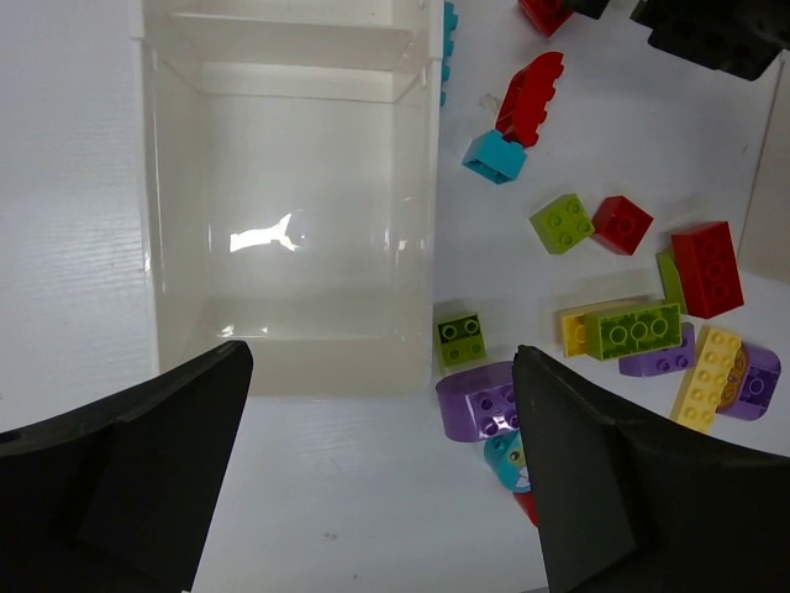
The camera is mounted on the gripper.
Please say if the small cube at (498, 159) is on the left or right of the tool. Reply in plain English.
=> Right for the small cube at (498, 159).
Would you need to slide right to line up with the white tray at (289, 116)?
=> No.
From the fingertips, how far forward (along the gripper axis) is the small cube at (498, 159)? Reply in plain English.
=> Around 0.190 m forward.
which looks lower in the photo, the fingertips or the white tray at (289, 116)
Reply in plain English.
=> The fingertips are lower in the photo.
